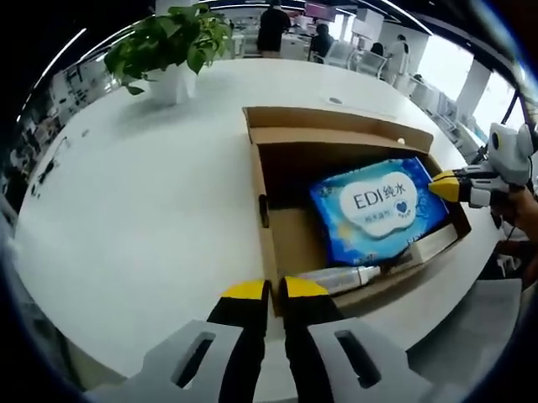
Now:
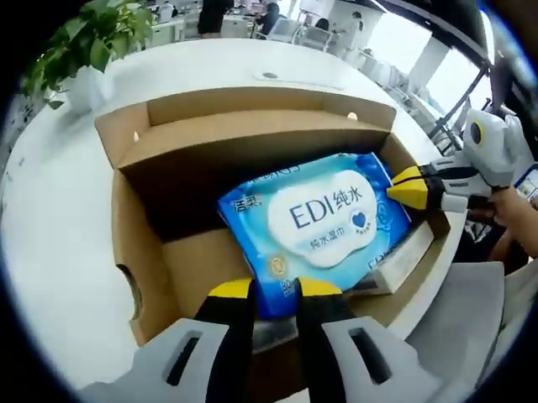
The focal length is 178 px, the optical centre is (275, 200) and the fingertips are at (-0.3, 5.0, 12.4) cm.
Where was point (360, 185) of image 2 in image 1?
[404, 183]
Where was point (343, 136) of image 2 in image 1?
[394, 152]
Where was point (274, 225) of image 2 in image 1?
[342, 205]
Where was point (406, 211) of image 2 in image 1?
[445, 204]
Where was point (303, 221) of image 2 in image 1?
[361, 204]
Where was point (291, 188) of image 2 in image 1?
[355, 183]
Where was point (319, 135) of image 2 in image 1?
[376, 149]
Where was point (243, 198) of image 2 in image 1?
[324, 188]
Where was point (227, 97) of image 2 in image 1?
[309, 115]
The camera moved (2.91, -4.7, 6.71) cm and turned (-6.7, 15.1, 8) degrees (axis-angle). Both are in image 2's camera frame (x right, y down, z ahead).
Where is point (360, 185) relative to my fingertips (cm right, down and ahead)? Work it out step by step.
Same point in image 1: (404, 183)
Lens distortion: too large to triangulate
Estimated depth: about 15.9 cm
Right of the camera: about 8.2 cm
Down from the camera: about -1.4 cm
From the fingertips = (right, down, depth) - fingertips = (8.2, -1.4, 15.9) - (-0.3, 5.0, 12.4) = (8.5, -6.4, 3.5) cm
If I closed now, would that point be between the fingertips? no
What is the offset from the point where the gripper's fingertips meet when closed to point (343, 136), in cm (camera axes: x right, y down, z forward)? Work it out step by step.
Same point in image 1: (394, 152)
Lens distortion: too large to triangulate
Estimated depth: about 16.0 cm
Right of the camera: about 6.8 cm
Down from the camera: about -6.3 cm
From the fingertips = (right, down, depth) - fingertips = (6.8, -6.3, 16.0) - (-0.3, 5.0, 12.4) = (7.1, -11.3, 3.6) cm
If I closed now, would that point be between the fingertips? no
